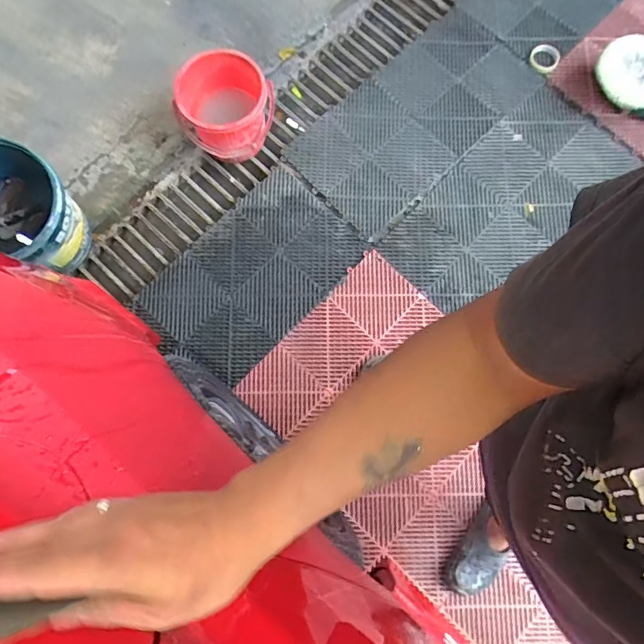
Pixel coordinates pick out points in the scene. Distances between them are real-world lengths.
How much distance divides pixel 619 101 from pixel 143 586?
183.1 cm

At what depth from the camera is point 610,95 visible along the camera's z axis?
1508 millimetres

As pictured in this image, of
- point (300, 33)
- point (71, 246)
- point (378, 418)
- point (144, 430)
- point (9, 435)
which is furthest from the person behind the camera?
point (300, 33)

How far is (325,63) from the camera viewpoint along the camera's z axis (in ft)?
5.45

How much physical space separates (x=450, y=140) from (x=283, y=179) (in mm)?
542

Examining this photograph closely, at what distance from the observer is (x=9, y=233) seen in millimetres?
1285

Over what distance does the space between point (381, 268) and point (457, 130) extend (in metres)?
0.52

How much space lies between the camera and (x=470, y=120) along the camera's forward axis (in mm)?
1531

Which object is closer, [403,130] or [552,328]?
[552,328]

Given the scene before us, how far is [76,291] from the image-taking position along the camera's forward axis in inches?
33.91

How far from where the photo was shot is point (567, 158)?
5.025 feet

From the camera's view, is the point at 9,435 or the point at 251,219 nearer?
the point at 9,435

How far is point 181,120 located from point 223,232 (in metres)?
0.33

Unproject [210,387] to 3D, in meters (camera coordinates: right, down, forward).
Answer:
(-0.256, 0.150, 1.100)

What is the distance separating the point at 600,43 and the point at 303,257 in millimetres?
1305

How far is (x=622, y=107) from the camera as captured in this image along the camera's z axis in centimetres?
153.2

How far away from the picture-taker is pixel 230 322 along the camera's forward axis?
139.7cm

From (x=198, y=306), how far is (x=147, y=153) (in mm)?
533

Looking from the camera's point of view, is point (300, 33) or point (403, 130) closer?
point (403, 130)

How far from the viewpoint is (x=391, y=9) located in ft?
5.83

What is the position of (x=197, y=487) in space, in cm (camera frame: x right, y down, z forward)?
(-12.8, 17.0, 49.0)

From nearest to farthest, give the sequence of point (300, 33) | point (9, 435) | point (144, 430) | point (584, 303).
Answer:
point (584, 303)
point (9, 435)
point (144, 430)
point (300, 33)

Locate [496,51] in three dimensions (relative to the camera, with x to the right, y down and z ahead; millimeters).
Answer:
(590, -915, 1617)
